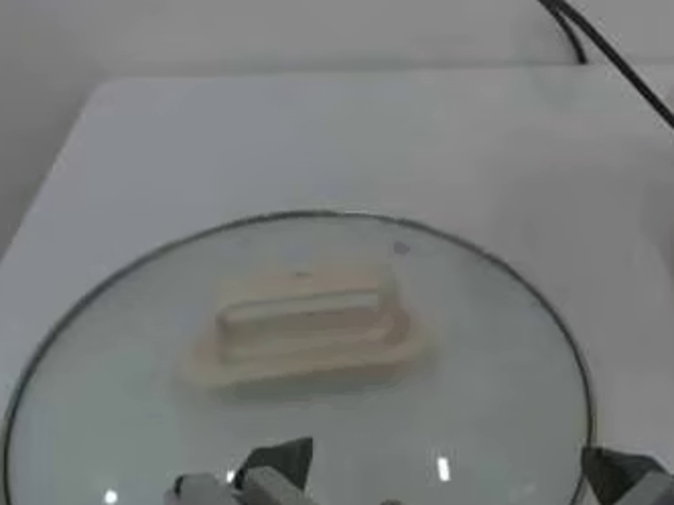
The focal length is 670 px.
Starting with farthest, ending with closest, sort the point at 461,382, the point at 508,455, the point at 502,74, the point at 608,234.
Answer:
the point at 502,74, the point at 608,234, the point at 461,382, the point at 508,455

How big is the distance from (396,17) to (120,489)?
461mm

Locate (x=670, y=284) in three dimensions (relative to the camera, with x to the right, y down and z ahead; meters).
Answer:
(0.201, 0.019, 0.380)

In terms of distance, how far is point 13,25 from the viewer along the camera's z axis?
1.965 feet

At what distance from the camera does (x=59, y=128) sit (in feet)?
2.14

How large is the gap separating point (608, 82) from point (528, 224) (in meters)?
0.24

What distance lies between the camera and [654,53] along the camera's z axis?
63.3cm

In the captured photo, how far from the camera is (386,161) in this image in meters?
0.49

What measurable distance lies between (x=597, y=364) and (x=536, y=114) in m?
0.27

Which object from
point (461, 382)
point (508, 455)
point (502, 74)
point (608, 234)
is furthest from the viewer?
point (502, 74)

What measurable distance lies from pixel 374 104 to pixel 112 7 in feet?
0.77

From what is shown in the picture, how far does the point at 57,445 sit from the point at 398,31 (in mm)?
450

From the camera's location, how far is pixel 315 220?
43.1 cm

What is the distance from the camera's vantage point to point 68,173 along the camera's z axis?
502mm

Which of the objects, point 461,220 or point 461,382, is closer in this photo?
point 461,382

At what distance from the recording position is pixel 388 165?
19.33 inches

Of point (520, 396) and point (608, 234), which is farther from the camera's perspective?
point (608, 234)

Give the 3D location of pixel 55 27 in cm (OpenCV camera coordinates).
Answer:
(-23.3, -18.8, 60.1)

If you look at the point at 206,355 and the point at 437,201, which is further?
the point at 437,201

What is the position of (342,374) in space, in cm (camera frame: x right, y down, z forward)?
(0.3, 6.1, 33.4)

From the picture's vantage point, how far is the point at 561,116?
53.7 centimetres

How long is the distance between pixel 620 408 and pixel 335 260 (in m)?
0.18

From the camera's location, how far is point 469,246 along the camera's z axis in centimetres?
40.6
